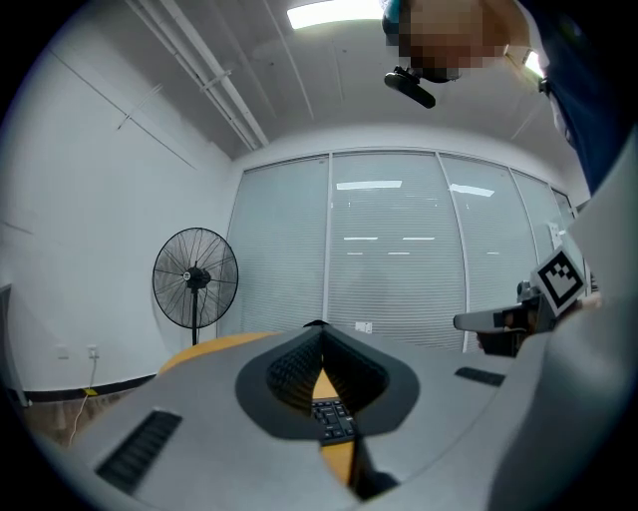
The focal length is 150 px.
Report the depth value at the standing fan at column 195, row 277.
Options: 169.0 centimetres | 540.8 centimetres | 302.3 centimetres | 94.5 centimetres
94.5 centimetres
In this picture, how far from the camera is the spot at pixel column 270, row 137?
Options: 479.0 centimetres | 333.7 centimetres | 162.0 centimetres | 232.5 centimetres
162.0 centimetres
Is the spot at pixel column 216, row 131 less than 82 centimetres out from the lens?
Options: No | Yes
No
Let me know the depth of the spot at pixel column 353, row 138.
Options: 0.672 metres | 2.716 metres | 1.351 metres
1.351 metres
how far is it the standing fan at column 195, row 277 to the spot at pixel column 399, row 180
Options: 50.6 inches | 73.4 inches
73.4 inches
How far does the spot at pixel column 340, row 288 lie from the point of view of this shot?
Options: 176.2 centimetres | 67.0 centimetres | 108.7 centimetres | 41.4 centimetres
108.7 centimetres
